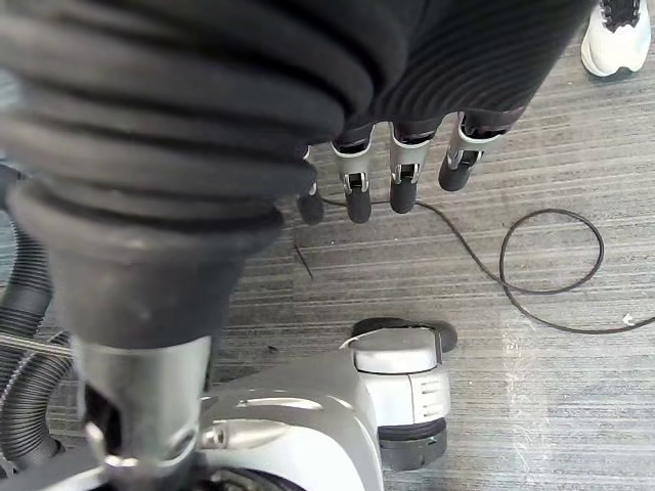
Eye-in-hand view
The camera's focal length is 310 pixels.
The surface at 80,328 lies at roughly 5.4 centimeters from the camera.
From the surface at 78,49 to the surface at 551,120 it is 78.8 centimeters.
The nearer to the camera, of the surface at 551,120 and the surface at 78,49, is the surface at 78,49.
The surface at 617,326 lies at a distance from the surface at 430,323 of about 31.1 centimeters.
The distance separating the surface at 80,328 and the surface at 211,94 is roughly 4.6 centimeters.
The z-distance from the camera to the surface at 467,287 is 59.2 centimeters.
